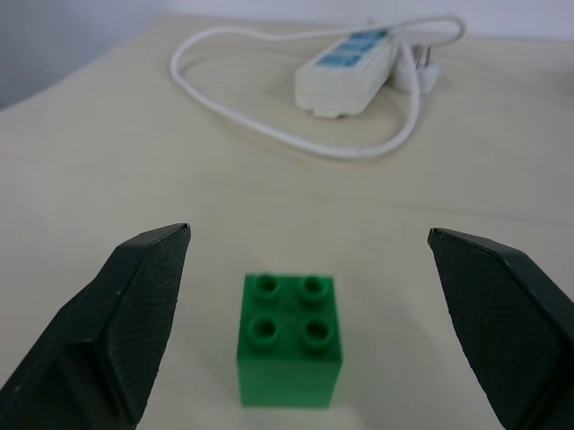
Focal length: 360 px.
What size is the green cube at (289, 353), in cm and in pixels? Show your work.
True span ≈ 4.8 cm
Opposite edges: (288, 406), (291, 275)
Span in the image = √((291 - 288)² + (406 - 275)²) = 131 px
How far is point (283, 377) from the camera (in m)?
0.11
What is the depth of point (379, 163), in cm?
24.9
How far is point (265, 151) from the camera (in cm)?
26.1
